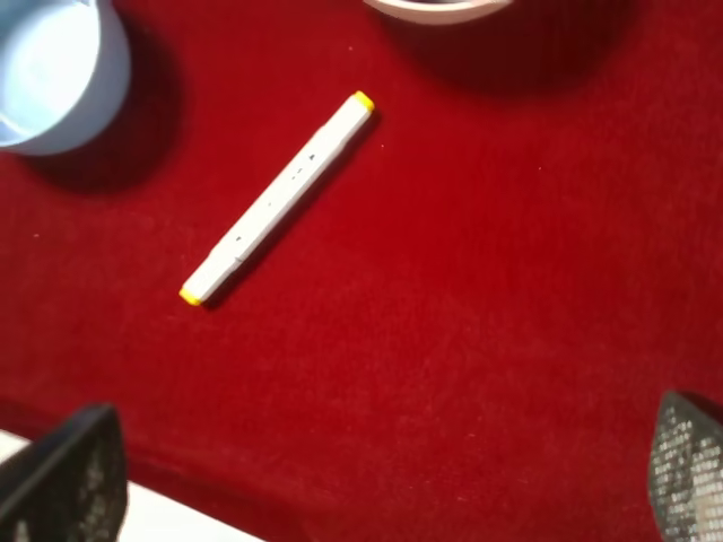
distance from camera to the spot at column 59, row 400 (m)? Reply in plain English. In camera coordinates, the spot at column 59, row 400 has a depth of 0.409m.
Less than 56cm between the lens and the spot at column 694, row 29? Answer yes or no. Yes.
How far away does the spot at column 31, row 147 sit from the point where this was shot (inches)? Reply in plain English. The range from the camera to the spot at column 31, row 147 is 15.0in.
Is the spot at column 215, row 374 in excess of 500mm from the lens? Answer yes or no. No.
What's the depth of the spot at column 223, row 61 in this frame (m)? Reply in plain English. From where the picture was taken, the spot at column 223, row 61 is about 0.403m away.
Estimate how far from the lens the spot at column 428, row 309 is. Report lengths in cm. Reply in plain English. Looking through the camera, the spot at column 428, row 309 is about 39.0cm away.
